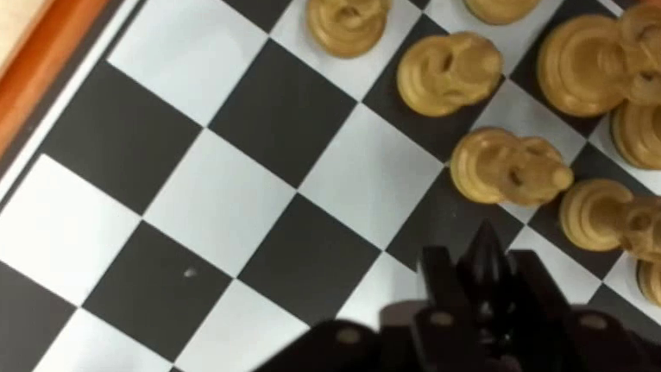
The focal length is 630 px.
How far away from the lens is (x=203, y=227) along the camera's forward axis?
23.2 cm

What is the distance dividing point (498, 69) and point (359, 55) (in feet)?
0.20

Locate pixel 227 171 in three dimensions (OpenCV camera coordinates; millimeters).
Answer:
(-37, -5, 231)

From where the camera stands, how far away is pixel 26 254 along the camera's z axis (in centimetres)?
23.0

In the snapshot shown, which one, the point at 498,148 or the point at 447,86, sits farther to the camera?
the point at 498,148

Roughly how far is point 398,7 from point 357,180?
0.208 ft

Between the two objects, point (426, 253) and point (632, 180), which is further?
point (632, 180)

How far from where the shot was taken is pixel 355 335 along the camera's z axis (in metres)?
0.12

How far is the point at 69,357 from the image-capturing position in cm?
23.4

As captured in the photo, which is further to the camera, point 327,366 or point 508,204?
point 508,204

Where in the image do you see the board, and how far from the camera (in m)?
(185, 43), 0.226 m

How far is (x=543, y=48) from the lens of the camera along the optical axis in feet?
0.74

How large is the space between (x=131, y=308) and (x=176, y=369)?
0.03 m

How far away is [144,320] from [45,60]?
0.10 m

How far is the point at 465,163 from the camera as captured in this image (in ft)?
0.73

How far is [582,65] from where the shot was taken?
22.0 cm

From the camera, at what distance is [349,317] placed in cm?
23.8

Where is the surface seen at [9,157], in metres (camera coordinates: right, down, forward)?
(-0.111, -0.010, 0.229)
